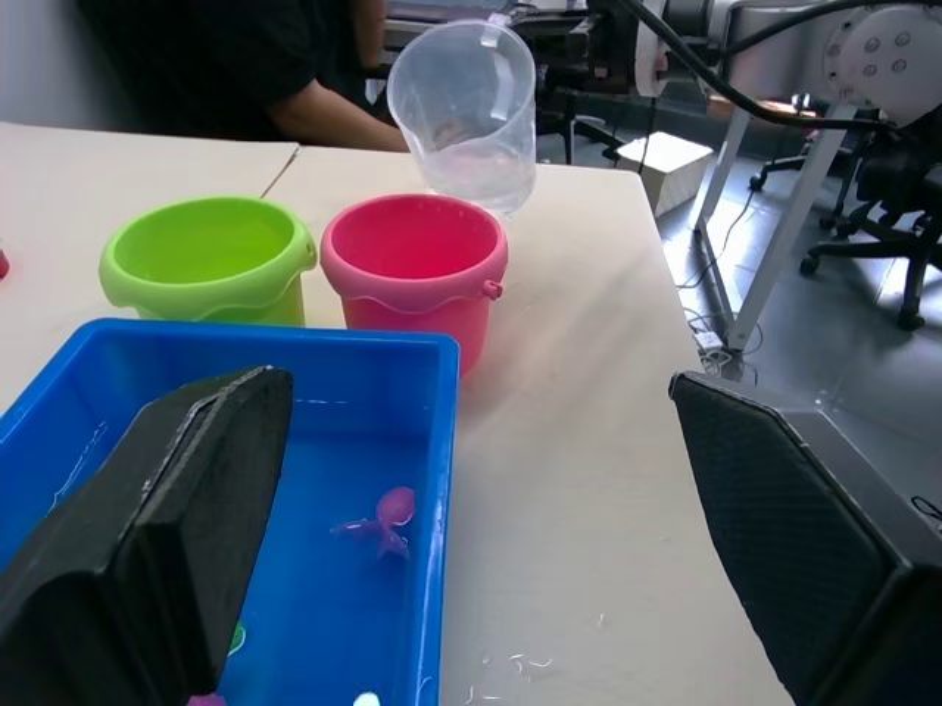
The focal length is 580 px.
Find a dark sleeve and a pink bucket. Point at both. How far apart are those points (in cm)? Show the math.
Dark sleeve: at (259, 40), depth: about 84.8 cm
Pink bucket: at (414, 261), depth: about 39.7 cm
Offset across the image: about 48.7 cm
Depth offset = 84.8 - 39.7 = 45.1 cm
Total distance = sqrt(offset across the image^2 + depth offset^2) = sqrt(48.7^2 + 45.1^2) = 66.4 cm
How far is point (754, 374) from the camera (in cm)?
143.4
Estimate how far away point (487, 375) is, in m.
0.394
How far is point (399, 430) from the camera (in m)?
0.325
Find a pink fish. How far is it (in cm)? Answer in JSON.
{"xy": [398, 506], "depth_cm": 28.5}
